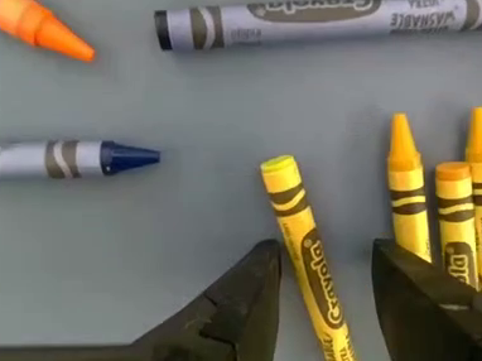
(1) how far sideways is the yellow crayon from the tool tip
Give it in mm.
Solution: Measured sideways from the fingers, the position of the yellow crayon is 3 mm to the left.
